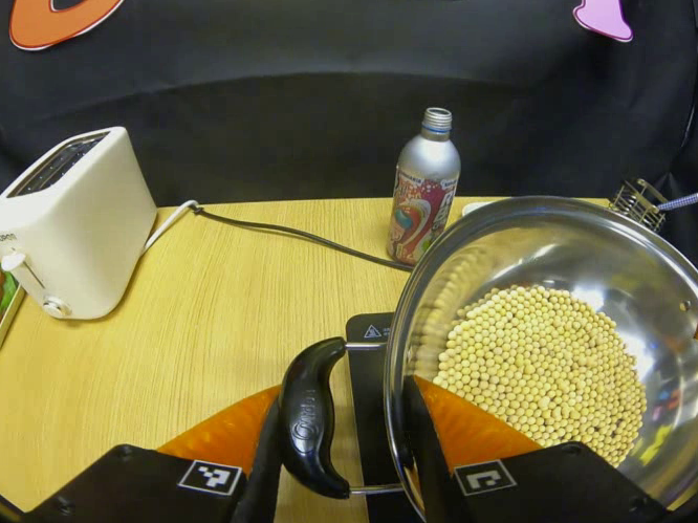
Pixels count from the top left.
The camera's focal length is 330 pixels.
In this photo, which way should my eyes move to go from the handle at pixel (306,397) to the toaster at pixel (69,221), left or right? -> Left
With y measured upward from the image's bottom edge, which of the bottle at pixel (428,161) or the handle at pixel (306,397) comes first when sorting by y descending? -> The bottle
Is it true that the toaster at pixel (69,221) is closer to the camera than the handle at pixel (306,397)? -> No
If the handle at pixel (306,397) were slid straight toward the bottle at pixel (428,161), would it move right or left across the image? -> Right
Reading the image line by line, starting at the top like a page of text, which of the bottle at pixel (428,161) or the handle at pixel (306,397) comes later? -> The handle
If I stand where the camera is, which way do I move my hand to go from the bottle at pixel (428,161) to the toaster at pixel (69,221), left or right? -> Left
